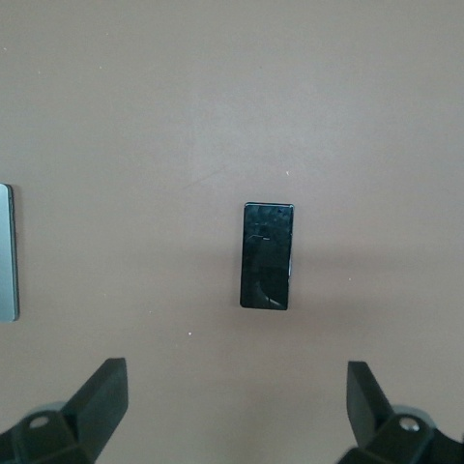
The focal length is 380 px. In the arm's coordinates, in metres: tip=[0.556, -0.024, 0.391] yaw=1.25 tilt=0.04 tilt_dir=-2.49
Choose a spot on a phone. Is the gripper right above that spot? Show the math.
Phone: at (268, 255)
Going straight down, the gripper lands at: (265, 250)
Gap right in the picture ~ 0.005 m
Gap up in the picture ~ -0.008 m
Picture right, in the arm's axes = (cos(yaw), sin(yaw)) = (cos(1.25), sin(1.25)) = (0.315, 0.949)
Picture up, in the arm's axes = (-sin(yaw), cos(yaw)) = (-0.949, 0.315)
Move = gap right * picture right + gap up * picture up = 0.005 * (0.315, 0.949) + (-0.008) * (-0.949, 0.315) = (0.009, 0.002) m
New position = tip + move = (0.556, -0.024) + (0.009, 0.002) = (0.565, -0.022) m
Distance to move = sqrt(0.009**2 + 0.002**2) = 0.009 m
Lined up (within 0.02 m)? 0.009 < 0.02, so yes
